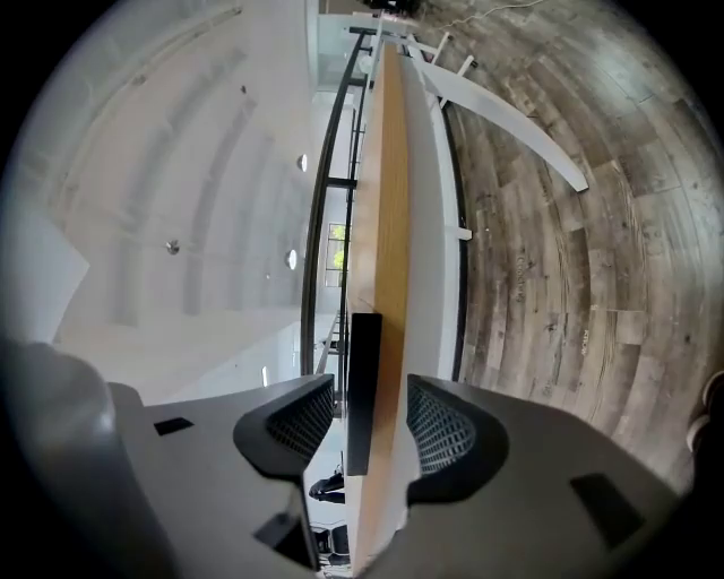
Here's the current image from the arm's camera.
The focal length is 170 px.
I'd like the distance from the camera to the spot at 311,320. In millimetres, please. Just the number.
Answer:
987
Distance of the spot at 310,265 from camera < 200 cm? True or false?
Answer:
true
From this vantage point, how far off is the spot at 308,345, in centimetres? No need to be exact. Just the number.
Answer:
98
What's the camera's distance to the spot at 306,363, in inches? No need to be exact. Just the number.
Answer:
38
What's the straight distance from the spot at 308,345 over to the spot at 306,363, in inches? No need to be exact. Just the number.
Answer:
5
